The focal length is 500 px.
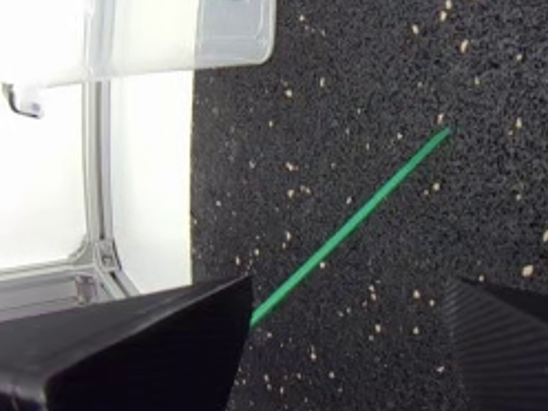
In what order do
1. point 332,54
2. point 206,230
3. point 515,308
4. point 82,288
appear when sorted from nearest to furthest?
point 515,308
point 332,54
point 206,230
point 82,288

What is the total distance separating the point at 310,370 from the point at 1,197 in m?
0.615

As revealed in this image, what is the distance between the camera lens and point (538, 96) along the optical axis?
0.622 feet

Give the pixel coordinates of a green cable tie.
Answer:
(359, 217)

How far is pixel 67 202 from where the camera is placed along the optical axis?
0.806m

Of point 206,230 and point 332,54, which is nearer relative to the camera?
point 332,54

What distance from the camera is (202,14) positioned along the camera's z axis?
0.310 metres

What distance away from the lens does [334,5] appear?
28.7 centimetres

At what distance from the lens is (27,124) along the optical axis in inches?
28.76

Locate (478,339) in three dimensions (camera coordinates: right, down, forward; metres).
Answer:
(0.042, 0.029, 0.097)

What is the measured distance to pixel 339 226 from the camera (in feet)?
1.027

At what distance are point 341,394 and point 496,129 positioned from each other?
0.726 feet

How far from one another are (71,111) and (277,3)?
0.544m

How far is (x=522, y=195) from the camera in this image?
0.204 meters

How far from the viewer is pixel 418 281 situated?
26.4 cm

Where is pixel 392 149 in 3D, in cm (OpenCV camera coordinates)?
(6.4, -3.0, 26.6)

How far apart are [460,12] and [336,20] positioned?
0.091 meters

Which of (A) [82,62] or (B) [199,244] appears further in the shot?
(B) [199,244]
